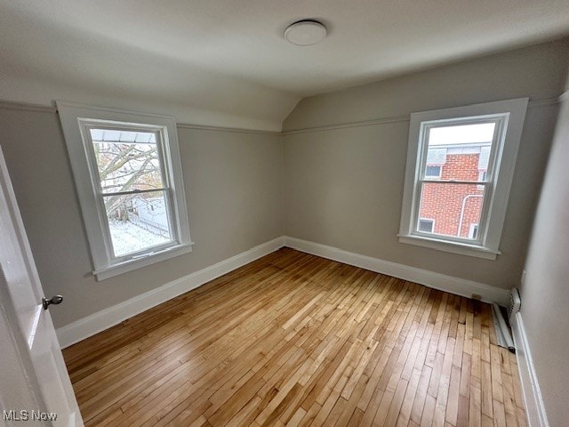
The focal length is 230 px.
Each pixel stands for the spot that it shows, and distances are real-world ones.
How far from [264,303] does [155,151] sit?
6.67 feet

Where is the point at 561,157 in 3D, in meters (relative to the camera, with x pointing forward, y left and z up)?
(1.63, -1.97, 0.40)

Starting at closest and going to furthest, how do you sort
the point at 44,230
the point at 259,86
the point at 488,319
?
the point at 44,230
the point at 488,319
the point at 259,86

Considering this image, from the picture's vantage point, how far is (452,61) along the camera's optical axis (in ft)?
7.28

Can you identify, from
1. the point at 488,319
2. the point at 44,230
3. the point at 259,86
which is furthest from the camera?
the point at 259,86

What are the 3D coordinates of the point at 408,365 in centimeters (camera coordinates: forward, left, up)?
(175, -95, -116)

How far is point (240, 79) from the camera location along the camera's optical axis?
8.16 ft

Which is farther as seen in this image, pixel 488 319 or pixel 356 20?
pixel 488 319

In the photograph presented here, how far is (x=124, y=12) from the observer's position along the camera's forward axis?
134 centimetres

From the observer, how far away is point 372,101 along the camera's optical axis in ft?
9.18

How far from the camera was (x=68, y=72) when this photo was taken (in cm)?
172

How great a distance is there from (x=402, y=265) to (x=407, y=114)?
1.83 metres

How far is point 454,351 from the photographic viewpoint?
1.86 metres

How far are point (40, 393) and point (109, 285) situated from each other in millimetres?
1802

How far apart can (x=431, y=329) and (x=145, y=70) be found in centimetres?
342

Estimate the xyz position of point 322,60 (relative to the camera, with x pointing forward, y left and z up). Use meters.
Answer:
(2.12, -0.35, 1.41)

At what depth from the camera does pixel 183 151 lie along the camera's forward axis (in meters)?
2.62

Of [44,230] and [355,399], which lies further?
[44,230]

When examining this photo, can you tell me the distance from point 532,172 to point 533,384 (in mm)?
1701

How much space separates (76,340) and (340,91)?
3903 millimetres

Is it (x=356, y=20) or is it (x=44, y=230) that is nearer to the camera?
(x=356, y=20)

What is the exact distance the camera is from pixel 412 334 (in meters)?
2.05

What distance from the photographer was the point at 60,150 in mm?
1853
